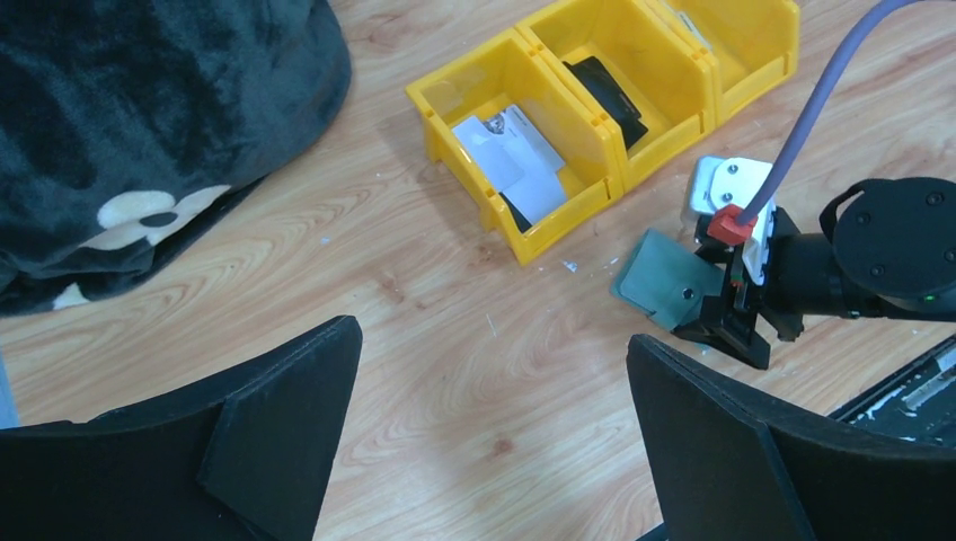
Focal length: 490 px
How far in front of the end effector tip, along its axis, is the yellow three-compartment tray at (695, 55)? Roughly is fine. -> ~14 inches
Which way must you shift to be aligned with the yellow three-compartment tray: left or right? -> right
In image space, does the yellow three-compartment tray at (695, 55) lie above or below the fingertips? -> above
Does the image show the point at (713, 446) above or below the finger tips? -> below
